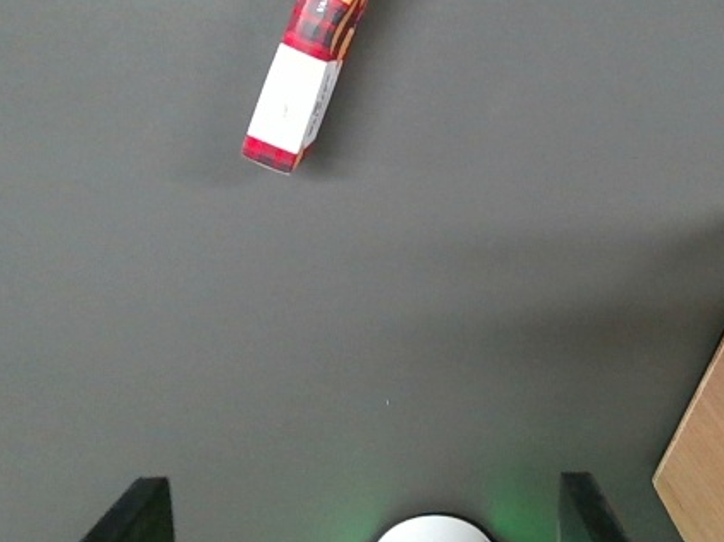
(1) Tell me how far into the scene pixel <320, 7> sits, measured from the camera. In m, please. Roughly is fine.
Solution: 0.48
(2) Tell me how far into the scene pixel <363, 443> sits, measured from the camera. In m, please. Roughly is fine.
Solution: 0.71
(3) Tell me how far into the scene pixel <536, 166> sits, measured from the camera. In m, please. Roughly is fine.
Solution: 0.60
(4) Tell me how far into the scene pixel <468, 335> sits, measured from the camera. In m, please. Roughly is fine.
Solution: 0.66
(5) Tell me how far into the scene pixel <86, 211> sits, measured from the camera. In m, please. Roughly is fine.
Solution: 0.65
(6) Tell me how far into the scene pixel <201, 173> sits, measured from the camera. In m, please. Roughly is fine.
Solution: 0.63
